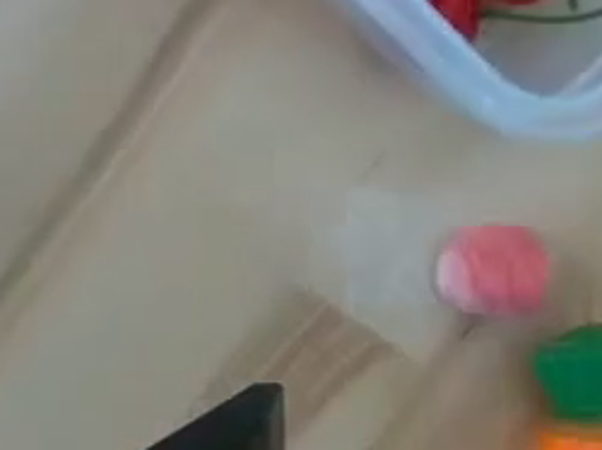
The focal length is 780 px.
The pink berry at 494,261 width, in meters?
0.031
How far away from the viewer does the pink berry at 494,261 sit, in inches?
8.2
